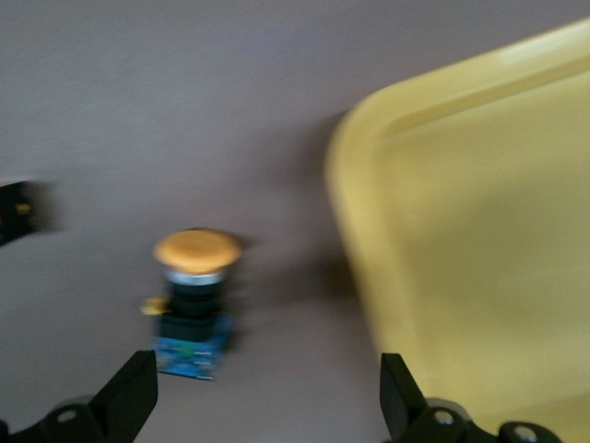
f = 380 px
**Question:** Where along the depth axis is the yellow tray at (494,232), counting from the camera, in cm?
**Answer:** approx. 21.1 centimetres

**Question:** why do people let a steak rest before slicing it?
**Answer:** resting helps the meat hold on to more of its juices when you cut it.

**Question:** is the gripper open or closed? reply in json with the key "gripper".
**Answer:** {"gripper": "open"}

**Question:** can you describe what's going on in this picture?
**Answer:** it's a slightly blurry view of a plain grey surface, with two black gripper fingers at the bottom edge. a small gadget with an orange round top, a black middle and a blue base sits on the surface, and a yellow tray fills much of the right side. part of a small black object also shows at the left edge.

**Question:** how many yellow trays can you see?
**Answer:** there's one yellow tray.

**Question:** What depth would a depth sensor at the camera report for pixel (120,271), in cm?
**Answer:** approx. 22.7 centimetres

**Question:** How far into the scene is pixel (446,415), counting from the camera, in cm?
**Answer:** approx. 10.3 centimetres

